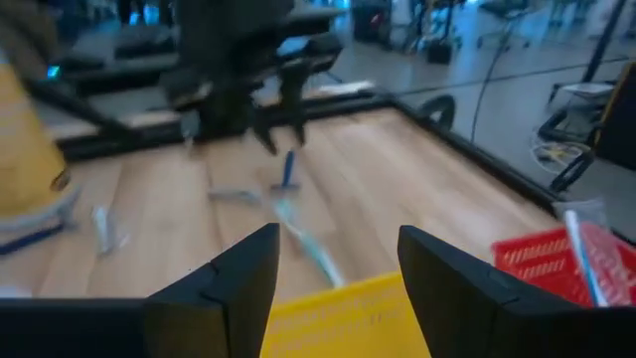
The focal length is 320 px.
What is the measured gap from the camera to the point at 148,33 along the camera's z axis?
3.080 ft

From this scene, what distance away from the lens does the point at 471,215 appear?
40.1 centimetres

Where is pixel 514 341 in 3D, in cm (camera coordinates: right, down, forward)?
(3.8, 3.1, 6.1)

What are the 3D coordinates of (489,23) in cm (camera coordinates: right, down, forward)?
(254.1, -229.4, 466.1)

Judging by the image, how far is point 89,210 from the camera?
0.43 metres

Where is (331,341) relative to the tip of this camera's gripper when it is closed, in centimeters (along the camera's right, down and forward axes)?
(0.2, 11.3, 15.3)

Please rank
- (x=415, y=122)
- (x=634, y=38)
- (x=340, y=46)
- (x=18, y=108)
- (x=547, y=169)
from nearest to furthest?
1. (x=340, y=46)
2. (x=18, y=108)
3. (x=415, y=122)
4. (x=547, y=169)
5. (x=634, y=38)

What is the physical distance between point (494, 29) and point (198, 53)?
18.335 ft

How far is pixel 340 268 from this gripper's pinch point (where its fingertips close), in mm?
240

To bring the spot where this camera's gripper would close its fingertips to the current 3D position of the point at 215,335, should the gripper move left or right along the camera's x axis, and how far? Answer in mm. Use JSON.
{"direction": "left", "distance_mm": 28}

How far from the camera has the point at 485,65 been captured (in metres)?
3.88

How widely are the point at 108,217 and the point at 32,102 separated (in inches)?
6.57

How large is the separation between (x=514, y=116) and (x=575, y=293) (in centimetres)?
279.1

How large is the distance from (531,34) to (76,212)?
6137 mm

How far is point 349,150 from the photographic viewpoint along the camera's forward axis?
0.54 metres

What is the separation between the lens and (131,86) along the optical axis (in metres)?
0.81

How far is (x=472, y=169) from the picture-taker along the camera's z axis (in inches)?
19.12

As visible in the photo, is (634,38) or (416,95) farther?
(634,38)

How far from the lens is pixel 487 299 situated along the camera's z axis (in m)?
0.07

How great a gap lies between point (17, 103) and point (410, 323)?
48.4cm

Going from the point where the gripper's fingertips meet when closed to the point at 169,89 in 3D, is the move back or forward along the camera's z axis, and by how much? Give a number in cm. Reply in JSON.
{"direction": "forward", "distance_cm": 16.5}

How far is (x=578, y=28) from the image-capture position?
15.548 ft

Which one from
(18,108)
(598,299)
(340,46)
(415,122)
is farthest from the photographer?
(415,122)

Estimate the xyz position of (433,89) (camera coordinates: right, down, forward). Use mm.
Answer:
(1204, -931, 3270)

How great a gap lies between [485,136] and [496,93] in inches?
38.72

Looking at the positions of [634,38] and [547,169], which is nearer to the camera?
[547,169]

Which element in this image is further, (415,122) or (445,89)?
(445,89)
